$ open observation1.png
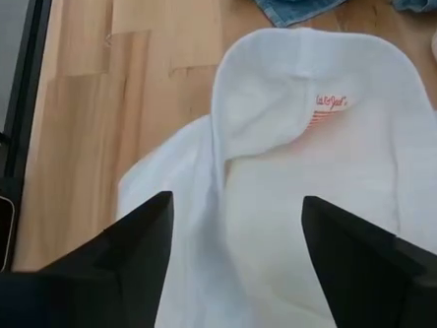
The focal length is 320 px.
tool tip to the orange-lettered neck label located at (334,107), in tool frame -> Right by 56 mm, up by 18 mm and forward by 73 mm
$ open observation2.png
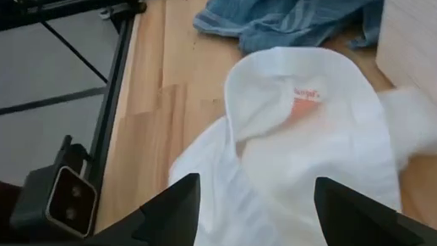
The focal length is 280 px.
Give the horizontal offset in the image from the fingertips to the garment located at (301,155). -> Right by 33 mm
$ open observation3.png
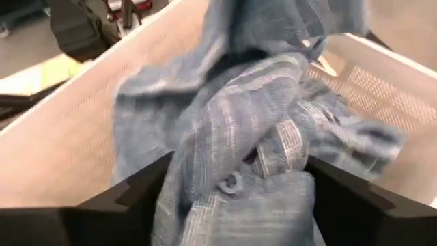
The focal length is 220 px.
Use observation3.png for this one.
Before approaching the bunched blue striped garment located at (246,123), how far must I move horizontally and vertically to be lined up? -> Right by 0 mm and up by 26 mm
